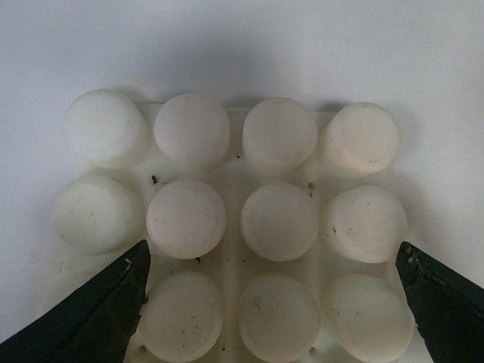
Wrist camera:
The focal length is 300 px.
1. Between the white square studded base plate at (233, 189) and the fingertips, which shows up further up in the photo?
the white square studded base plate at (233, 189)
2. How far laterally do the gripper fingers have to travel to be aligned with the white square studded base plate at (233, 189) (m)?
0.01 to the left
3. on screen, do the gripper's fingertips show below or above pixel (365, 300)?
above
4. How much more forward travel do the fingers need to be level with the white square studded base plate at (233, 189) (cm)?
2
